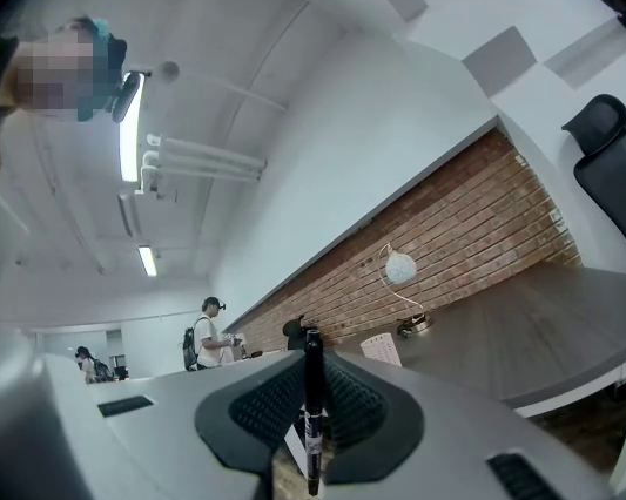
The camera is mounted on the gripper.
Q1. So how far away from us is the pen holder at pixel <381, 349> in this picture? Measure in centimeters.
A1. ~39.8 cm

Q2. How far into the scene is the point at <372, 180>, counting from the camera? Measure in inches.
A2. ~40.0 in

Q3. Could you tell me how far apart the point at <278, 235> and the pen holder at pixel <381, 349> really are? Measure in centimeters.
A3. ~155.3 cm

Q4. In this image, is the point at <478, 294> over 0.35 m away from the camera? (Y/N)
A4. Y

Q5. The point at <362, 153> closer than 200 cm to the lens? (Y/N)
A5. Y

